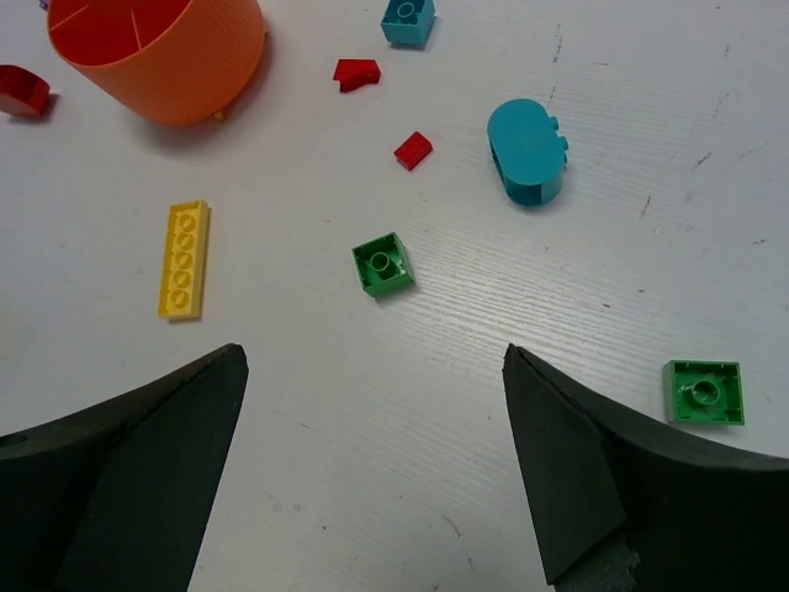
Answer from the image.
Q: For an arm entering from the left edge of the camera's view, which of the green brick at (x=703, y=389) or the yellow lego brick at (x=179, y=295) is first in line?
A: the yellow lego brick
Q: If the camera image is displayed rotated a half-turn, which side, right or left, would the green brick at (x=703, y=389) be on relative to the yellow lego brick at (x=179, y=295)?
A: left
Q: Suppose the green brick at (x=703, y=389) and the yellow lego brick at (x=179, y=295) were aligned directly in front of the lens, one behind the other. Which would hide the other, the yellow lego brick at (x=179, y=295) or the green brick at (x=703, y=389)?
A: the green brick
